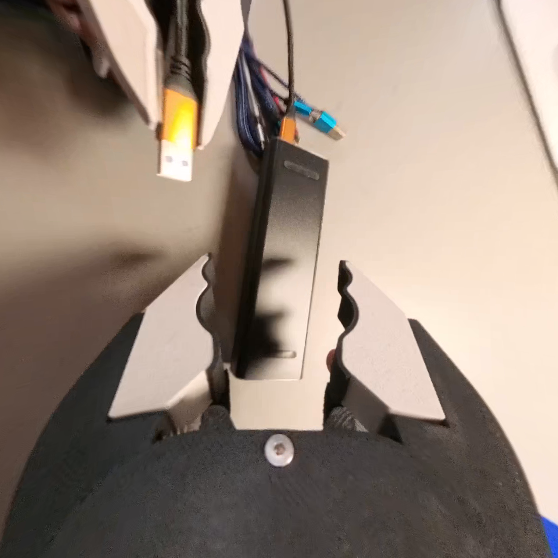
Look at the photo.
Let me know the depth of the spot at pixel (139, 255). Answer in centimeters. About 18.1 cm
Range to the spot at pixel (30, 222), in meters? About 0.169 m
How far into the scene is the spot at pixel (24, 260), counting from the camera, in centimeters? About 16.7 cm
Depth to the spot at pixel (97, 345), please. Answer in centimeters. About 17.1 cm
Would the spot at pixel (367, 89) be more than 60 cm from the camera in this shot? Nope
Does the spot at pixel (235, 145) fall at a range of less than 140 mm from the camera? Nope
